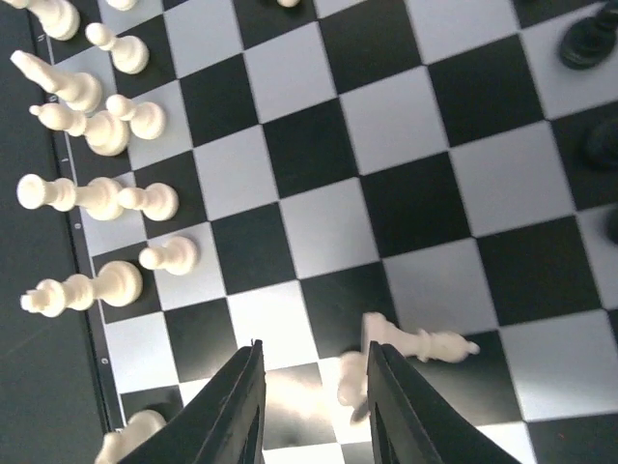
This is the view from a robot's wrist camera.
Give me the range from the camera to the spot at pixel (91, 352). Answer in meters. 0.172
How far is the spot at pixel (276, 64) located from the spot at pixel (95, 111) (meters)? 0.089
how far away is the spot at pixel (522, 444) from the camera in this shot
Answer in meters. 0.124
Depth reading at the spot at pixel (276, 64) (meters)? 0.148
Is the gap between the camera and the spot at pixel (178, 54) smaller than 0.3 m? yes
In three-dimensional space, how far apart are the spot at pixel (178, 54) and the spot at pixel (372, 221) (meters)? 0.110
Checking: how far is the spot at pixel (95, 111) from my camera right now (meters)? 0.172
